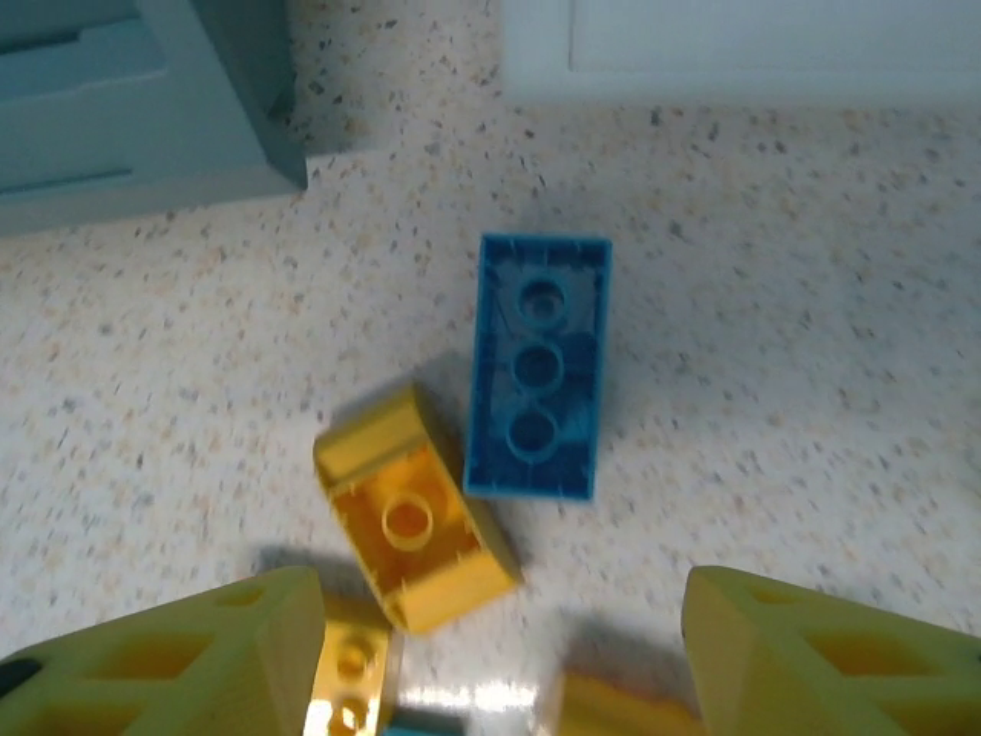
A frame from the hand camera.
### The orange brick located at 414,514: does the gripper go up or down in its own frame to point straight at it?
down

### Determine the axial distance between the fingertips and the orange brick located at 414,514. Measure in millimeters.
52 millimeters

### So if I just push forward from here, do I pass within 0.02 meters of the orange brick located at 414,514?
no

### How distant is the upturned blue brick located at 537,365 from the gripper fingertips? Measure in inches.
3 inches

